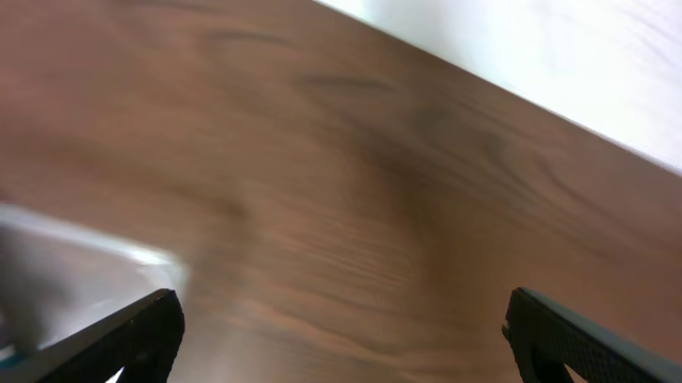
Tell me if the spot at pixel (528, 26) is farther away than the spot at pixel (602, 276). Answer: No.
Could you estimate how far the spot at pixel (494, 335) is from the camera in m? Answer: 0.362
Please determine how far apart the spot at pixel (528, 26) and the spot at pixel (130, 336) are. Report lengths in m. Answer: 0.397
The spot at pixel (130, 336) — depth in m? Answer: 0.073
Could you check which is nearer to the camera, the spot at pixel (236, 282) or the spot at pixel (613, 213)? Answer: spot at pixel (236, 282)
